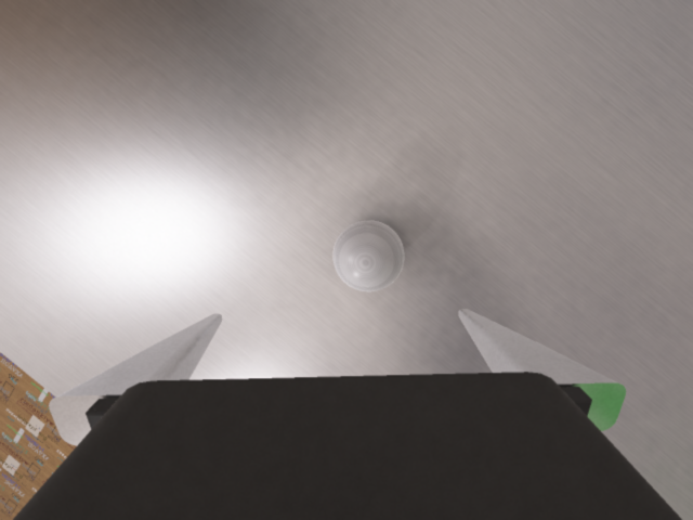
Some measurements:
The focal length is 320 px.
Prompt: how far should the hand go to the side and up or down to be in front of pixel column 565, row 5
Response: 0.163 m right and 0.168 m up to line up with pixel column 565, row 5.

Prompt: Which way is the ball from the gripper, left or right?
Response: Right for the ball.

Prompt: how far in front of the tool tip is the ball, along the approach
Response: 0.085 m in the pointing direction.

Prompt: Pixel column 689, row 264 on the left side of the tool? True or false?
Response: false

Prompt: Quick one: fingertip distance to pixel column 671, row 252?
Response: Looks like 0.276 m.

